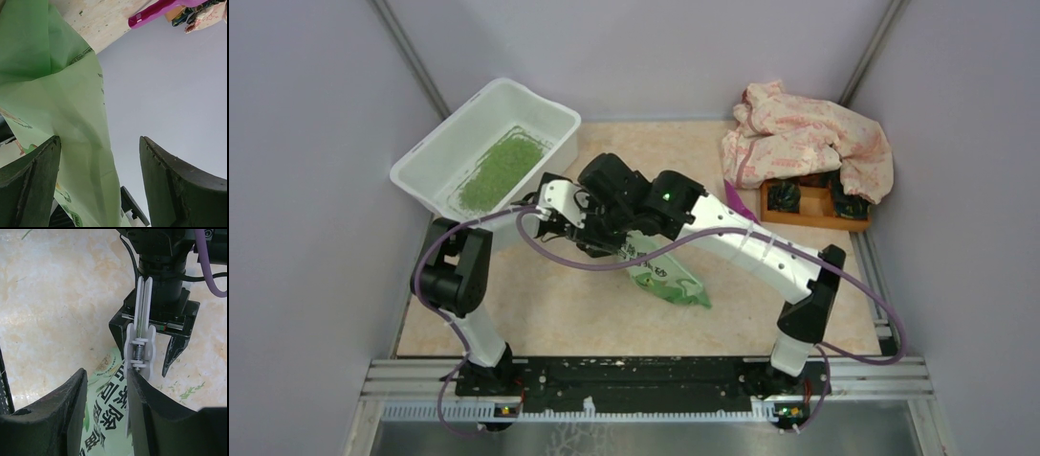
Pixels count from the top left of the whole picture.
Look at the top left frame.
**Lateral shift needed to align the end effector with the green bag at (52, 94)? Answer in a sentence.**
The arm's lateral step to align the jaws with the green bag at (52, 94) is 1.3 in left.

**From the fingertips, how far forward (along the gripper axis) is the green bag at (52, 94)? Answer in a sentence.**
The approach depth from the fingertips to the green bag at (52, 94) is about 0.7 in.

